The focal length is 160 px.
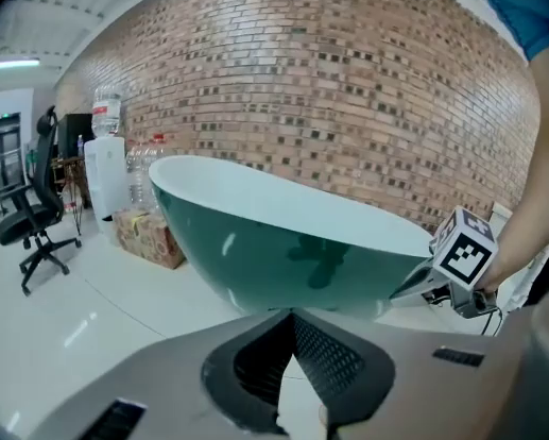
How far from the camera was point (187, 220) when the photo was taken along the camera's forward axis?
411mm

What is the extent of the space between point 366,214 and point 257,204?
0.654 meters

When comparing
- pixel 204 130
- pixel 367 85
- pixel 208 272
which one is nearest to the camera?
pixel 208 272

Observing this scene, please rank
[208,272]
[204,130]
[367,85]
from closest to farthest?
[208,272] < [367,85] < [204,130]

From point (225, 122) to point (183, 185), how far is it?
0.579 meters

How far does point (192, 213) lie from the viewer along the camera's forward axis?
39.6 centimetres

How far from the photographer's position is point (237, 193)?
0.909m

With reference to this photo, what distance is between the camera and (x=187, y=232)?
43.3cm

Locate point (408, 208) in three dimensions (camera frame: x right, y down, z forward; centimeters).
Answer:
(92.6, -8.5, 90.1)

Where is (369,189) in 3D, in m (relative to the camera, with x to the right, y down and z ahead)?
(0.607, -0.201, 0.927)

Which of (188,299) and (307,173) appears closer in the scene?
(188,299)

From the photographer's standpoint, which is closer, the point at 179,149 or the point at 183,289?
the point at 183,289

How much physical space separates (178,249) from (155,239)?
16.0 centimetres

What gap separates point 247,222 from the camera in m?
0.381

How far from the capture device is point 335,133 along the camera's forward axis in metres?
0.850

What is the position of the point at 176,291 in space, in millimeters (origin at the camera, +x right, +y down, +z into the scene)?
(-553, 396, 785)

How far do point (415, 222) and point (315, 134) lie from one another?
0.946 metres

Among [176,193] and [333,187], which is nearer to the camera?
[176,193]

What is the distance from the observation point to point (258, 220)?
1.242ft

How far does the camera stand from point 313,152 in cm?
92.3

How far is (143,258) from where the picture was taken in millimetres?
992

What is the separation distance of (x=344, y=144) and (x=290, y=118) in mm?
360

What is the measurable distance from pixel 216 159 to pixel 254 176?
0.253 m
